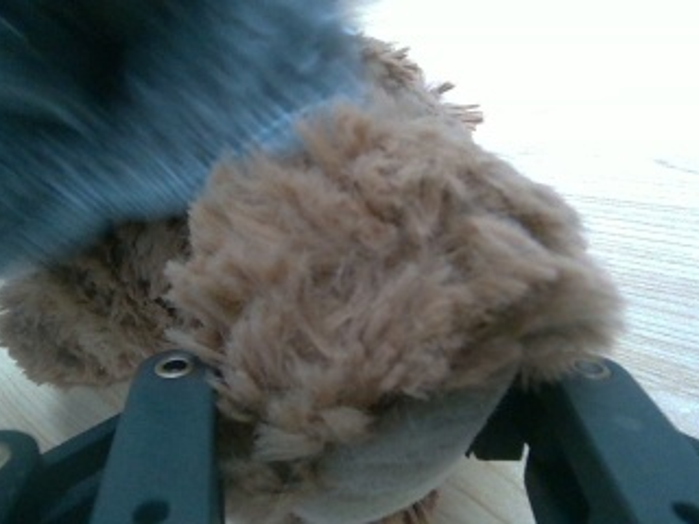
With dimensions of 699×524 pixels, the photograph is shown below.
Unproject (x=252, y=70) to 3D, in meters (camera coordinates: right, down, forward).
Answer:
(-0.017, -0.033, 0.080)

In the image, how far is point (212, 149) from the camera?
8.5 cm

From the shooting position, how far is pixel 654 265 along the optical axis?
15.6cm

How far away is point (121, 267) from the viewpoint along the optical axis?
102 mm

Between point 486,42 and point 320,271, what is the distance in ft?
0.960

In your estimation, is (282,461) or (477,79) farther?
(477,79)

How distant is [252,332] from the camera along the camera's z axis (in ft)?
0.224

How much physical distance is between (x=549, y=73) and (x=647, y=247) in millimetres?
135

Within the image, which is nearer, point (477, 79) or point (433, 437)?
point (433, 437)

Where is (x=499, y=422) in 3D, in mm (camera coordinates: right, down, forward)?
(25, 27, 81)

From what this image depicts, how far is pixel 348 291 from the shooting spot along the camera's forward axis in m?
0.069

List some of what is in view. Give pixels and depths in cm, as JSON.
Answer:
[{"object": "brown plush limb", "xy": [374, 263], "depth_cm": 6.9}]

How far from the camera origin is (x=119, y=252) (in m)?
0.101

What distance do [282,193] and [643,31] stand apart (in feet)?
0.864

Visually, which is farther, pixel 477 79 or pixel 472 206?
pixel 477 79

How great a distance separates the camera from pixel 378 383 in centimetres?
6.5

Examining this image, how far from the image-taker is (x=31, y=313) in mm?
116

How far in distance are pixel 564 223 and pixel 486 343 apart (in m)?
0.021
